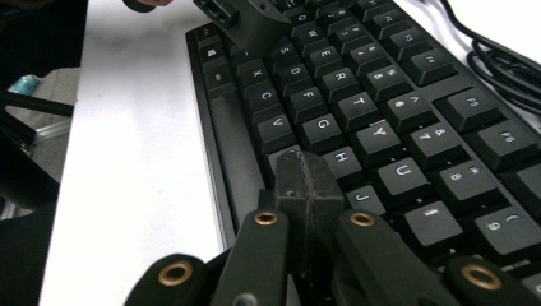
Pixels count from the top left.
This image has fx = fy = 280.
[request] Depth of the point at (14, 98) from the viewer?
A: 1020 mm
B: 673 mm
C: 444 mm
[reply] A
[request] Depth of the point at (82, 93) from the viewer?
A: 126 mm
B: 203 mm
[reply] B
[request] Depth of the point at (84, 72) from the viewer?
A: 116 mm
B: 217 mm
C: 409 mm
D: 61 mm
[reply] B
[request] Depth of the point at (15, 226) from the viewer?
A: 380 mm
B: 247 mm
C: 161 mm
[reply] B
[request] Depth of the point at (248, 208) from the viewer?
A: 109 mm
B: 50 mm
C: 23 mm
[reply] A
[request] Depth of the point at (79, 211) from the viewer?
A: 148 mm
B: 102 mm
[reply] A
